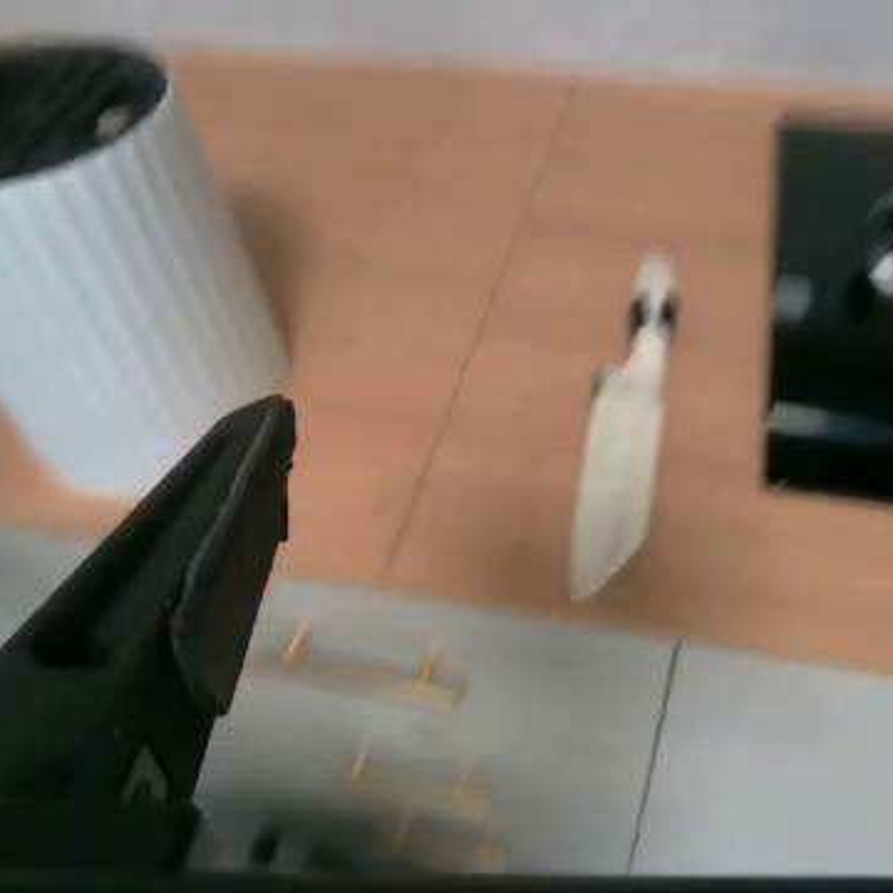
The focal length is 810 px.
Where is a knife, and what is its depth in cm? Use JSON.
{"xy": [631, 385], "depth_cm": 49.4}
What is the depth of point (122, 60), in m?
0.389
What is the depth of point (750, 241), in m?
0.598
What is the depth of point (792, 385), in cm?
51.0
